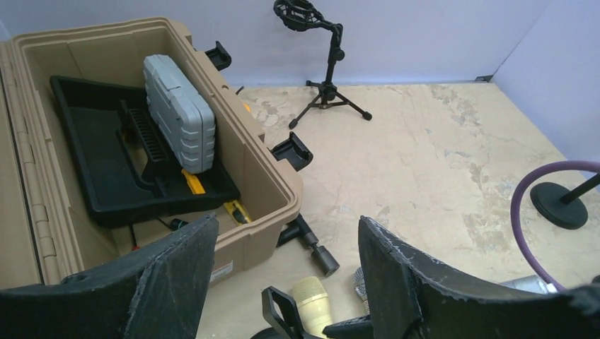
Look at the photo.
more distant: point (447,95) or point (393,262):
Point (447,95)
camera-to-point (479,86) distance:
35.0in
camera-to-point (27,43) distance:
17.2in
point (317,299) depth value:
15.8in
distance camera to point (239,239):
12.0in
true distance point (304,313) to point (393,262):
13.6in
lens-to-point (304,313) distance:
15.7in
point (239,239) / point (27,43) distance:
17.4in
